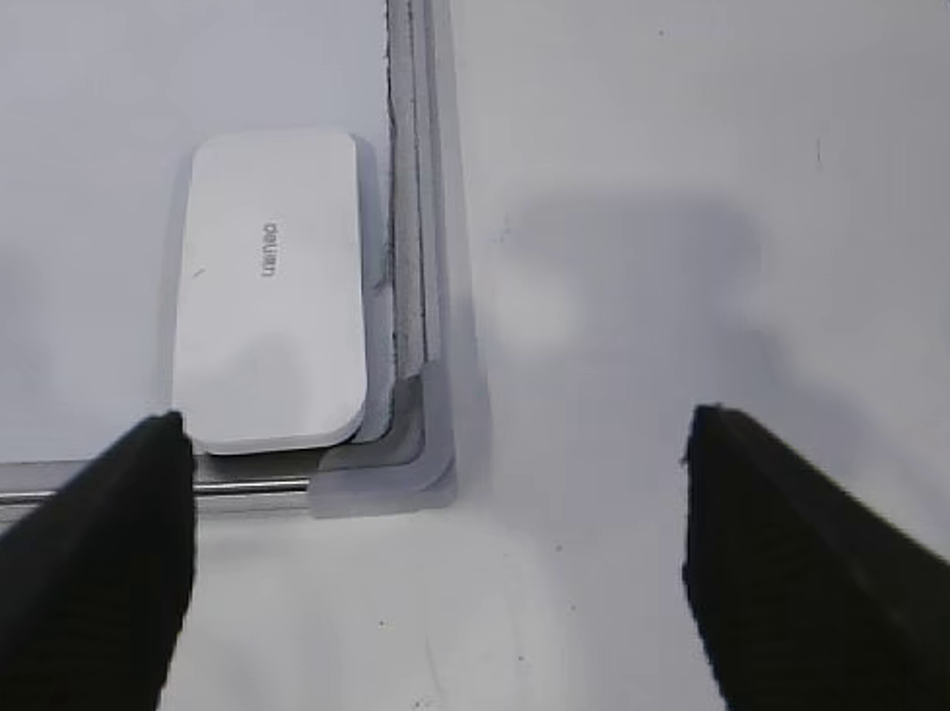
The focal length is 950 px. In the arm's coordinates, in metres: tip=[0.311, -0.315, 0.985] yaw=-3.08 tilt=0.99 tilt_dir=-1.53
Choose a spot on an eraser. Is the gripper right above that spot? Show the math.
Eraser: pixel (272, 290)
Where the gripper would land: (403, 702)
Gap right in the image: about -0.045 m
Gap up in the image: about 0.127 m
Image right, in the arm's axes = (cos(yaw), sin(yaw)) = (cos(-3.08), sin(-3.08)) = (-0.998, -0.062)
Image up, in the arm's axes = (-sin(yaw), cos(yaw)) = (0.062, -0.998)
Move = gap right * image right + gap up * image up = -0.045 * (-0.998, -0.062) + 0.127 * (0.062, -0.998) = (0.053, -0.124) m
Goal = tip + move = (0.311, -0.315) + (0.053, -0.124) = (0.364, -0.439) m
Distance to move = sqrt(0.053^2 + (-0.124)^2) = 0.135 m
Lined up (within 0.02 m)? 0.135 >= 0.02, so no
